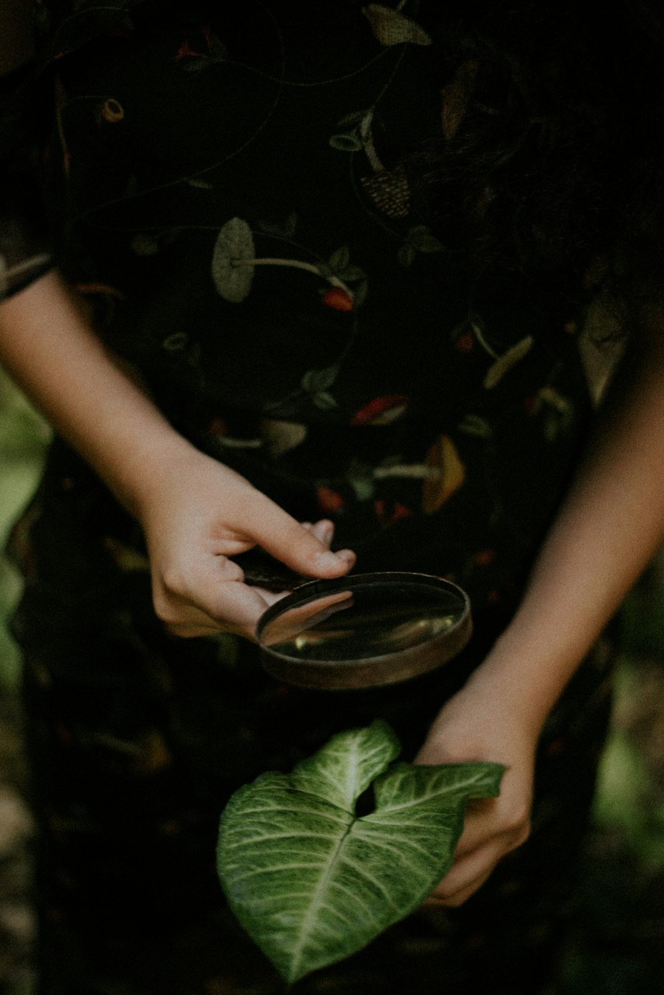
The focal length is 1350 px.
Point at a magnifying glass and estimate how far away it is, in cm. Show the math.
Location: (363, 629)
Edge pixels: (258, 643), (469, 615)
Apparent size = √((469 − 258)² + (643 − 615)²) = 213 px
Actual size ≈ 9.0 cm
Distance = focal length × actual size / apparent size = 1350 × 9.0 / 213 = 57.0 cm
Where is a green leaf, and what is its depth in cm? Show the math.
Location: (341, 851)
Edge pixels: (238, 919), (493, 763)
Apparent size = √((493 − 238)² + (919 − 763)²) = 299 px
Actual size ≈ 11.6 cm
Distance = focal length × actual size / apparent size = 1350 × 11.6 / 299 = 52.4 cm
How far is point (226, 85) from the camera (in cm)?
60.3
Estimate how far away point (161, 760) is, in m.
0.775
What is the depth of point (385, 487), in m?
0.690
